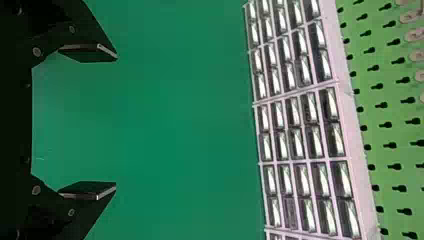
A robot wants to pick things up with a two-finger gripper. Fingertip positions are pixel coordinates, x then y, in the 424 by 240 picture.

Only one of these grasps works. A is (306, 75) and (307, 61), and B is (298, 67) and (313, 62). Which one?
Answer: B

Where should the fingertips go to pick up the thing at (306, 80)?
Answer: [[299, 71], [314, 67]]

